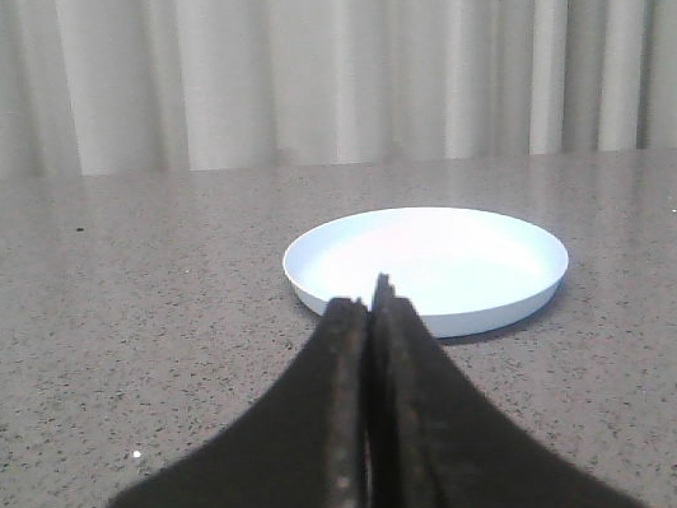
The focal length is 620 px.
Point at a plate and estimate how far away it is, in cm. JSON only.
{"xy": [425, 269], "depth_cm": 43.6}
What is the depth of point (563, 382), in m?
0.30
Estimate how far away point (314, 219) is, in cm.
56.4
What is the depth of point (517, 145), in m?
0.78
